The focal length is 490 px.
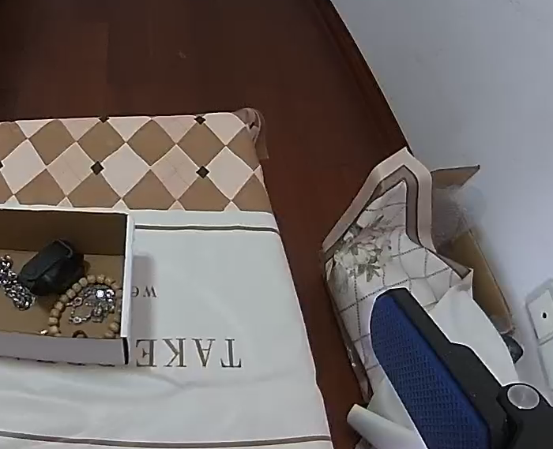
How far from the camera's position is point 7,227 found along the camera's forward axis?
0.410 meters

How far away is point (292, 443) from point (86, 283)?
0.244 m

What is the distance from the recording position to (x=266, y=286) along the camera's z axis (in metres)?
0.490

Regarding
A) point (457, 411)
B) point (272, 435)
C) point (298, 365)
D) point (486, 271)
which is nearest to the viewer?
point (457, 411)

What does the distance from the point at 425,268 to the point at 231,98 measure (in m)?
0.708

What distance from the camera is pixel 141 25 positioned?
1386mm

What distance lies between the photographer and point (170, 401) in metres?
0.405

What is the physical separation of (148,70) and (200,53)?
17.7 centimetres

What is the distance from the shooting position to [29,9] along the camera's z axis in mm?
1340

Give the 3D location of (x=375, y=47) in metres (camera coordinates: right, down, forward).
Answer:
(0.296, -0.483, 1.301)

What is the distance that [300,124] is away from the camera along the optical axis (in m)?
1.285

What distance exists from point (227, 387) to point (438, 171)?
1.807 feet

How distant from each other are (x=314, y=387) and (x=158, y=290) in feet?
0.580

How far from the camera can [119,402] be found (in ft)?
1.288

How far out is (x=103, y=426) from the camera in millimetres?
377

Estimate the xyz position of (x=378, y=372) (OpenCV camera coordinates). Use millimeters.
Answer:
(174, 242, 767)

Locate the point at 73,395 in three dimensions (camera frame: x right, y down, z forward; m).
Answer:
(-0.168, 0.156, 0.384)

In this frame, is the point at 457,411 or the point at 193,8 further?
the point at 193,8

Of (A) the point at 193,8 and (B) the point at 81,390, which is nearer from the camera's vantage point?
(B) the point at 81,390

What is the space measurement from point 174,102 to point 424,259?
2.458 feet

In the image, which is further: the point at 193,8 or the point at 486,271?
the point at 193,8

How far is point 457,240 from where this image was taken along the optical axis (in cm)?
92.8

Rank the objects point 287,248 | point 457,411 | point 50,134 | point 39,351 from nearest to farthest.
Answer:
1. point 457,411
2. point 39,351
3. point 50,134
4. point 287,248
